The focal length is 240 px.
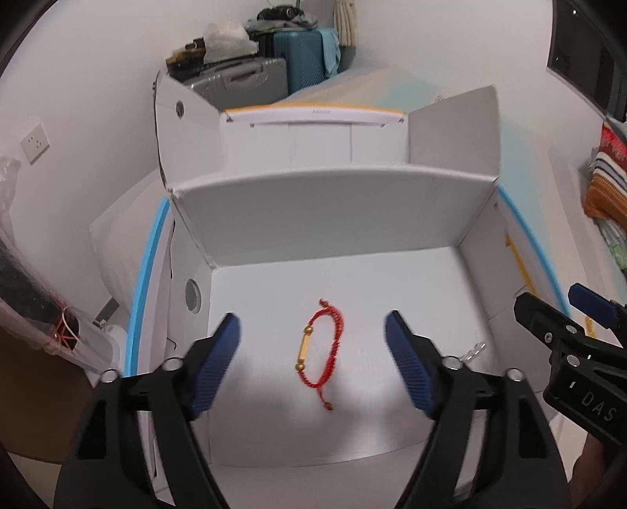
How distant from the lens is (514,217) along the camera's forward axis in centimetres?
17.8

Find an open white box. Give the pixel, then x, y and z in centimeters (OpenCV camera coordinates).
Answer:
[333,204], at (2.0, -4.9, 21.4)

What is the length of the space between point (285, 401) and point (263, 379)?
0.098ft

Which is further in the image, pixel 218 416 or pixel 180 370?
pixel 218 416

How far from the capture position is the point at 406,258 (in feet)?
0.925

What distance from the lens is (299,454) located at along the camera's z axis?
16.1 centimetres

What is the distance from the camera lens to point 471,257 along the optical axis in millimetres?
263

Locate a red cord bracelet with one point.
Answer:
[318, 352]

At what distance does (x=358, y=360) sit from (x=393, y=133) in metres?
0.383

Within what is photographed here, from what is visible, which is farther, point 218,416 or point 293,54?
point 293,54

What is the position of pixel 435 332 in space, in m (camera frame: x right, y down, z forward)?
(0.134, 0.080, 0.226)

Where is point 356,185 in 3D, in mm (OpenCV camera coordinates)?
(39, -63, 198)

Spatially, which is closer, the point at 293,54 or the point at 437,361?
the point at 437,361

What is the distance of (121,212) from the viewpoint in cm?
33.4

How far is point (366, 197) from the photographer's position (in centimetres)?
21.2

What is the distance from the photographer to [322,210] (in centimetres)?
21.8

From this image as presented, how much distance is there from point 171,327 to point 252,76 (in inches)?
31.07

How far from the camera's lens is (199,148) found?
0.253m

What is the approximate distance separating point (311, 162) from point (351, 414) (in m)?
0.370
